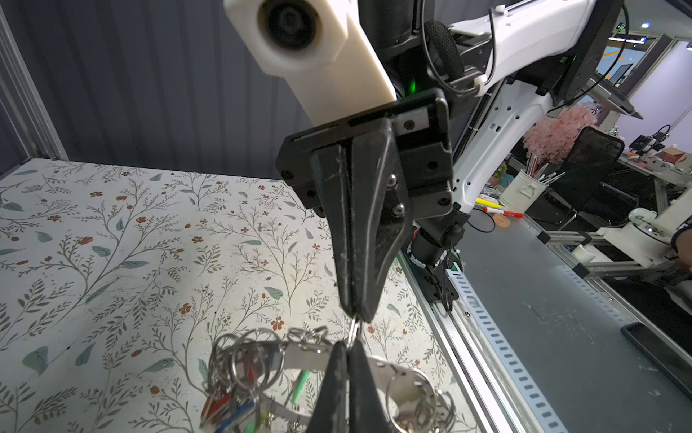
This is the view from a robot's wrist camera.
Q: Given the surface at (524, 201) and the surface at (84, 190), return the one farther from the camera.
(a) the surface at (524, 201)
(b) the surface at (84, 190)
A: (a) the surface at (524, 201)
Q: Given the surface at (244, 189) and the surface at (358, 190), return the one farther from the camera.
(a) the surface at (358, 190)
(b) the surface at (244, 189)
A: (b) the surface at (244, 189)
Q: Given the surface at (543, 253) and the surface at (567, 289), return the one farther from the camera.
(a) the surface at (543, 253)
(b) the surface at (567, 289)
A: (a) the surface at (543, 253)
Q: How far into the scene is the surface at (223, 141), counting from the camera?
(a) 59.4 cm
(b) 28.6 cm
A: (a) 59.4 cm
